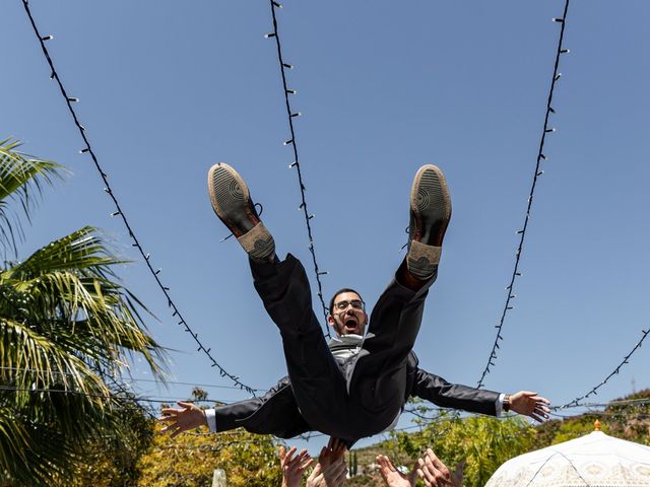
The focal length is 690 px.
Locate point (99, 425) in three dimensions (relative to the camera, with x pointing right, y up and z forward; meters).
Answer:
(-1.83, -1.48, 5.62)

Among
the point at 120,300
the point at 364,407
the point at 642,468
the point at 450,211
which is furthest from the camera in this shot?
the point at 120,300

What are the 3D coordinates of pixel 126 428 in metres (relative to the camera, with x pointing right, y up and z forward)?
(-1.71, -1.60, 5.98)

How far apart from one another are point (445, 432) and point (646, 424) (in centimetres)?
985

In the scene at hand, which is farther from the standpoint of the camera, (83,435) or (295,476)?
(83,435)

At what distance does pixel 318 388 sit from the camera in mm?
3398

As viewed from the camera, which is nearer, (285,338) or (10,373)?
(285,338)

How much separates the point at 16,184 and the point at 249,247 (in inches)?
159

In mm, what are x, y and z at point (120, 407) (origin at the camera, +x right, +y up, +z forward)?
(-1654, -1326, 5609)

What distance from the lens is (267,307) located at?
3104 mm

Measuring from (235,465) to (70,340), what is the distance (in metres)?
7.08

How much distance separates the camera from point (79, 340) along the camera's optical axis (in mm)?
5730

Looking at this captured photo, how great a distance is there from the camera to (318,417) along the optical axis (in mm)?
3471

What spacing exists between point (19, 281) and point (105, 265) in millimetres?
799

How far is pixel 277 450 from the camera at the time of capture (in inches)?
489

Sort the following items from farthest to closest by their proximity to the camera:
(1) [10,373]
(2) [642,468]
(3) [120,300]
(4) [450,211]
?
(3) [120,300]
(1) [10,373]
(2) [642,468]
(4) [450,211]

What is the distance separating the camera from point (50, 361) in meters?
5.30

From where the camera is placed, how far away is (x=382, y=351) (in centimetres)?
329

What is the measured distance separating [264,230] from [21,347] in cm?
312

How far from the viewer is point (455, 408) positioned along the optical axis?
407cm

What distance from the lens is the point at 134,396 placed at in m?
5.76

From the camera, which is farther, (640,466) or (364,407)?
(640,466)

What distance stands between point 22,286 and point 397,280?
388 centimetres
